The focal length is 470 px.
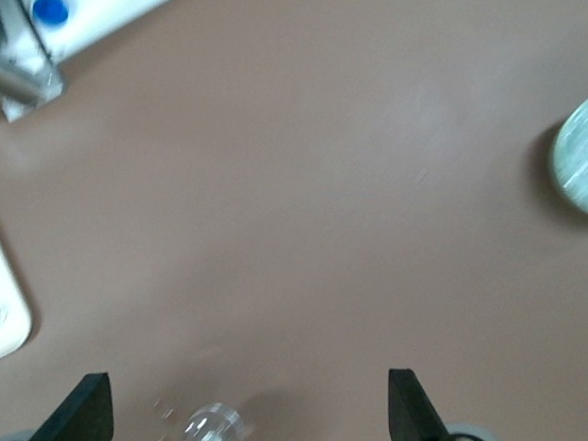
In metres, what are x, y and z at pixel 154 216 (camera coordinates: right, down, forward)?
(-0.174, -0.005, 0.584)

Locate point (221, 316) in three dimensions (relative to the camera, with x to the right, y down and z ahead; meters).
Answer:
(-0.089, 0.118, 0.578)

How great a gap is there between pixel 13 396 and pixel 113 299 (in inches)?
7.09

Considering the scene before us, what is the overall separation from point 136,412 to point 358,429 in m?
0.273

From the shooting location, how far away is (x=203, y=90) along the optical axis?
0.584m

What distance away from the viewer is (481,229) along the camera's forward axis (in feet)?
1.849

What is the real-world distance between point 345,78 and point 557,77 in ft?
0.827

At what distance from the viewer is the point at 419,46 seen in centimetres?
57.1

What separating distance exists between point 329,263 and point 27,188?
398 millimetres

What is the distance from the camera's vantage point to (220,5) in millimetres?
584

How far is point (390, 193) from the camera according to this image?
57.0 centimetres

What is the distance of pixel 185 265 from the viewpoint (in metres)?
0.581

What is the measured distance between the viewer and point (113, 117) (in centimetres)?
58.9

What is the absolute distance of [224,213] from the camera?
0.580 m

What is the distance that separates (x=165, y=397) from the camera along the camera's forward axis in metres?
0.580

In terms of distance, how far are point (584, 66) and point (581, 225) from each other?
0.190 m

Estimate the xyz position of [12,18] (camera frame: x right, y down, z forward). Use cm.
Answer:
(-36.3, -26.0, 58.5)

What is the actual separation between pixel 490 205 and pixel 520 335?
0.157 m
